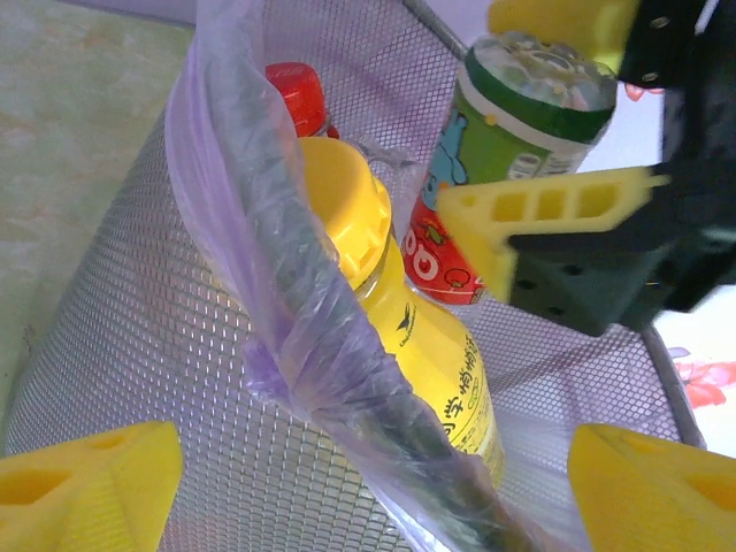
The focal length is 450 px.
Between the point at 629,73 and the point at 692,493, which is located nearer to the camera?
the point at 692,493

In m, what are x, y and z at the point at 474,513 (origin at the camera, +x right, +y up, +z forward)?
(0.016, -0.037, 0.069)

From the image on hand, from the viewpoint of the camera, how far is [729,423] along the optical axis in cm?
51.9

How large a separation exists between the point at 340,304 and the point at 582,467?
57mm

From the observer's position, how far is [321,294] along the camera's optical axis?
66 millimetres

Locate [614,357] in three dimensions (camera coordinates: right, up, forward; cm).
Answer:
(13.5, -4.5, 24.6)

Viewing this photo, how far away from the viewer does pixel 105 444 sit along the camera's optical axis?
0.255ft

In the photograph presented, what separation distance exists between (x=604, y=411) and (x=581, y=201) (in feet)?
0.506

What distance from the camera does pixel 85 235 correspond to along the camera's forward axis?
1.114ft

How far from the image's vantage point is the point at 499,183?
0.138 metres

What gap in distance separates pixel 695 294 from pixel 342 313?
0.360 feet

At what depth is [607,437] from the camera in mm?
78

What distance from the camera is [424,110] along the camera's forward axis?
0.887 ft

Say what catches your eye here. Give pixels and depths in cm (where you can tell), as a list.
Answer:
- yellow bottle (391, 312): 11.5 cm
- green-labelled bottle (523, 109)

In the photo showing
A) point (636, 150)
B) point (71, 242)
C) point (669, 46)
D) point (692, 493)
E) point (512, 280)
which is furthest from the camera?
point (636, 150)

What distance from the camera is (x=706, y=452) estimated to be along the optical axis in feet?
0.237

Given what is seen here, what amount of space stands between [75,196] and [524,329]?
34.6 centimetres
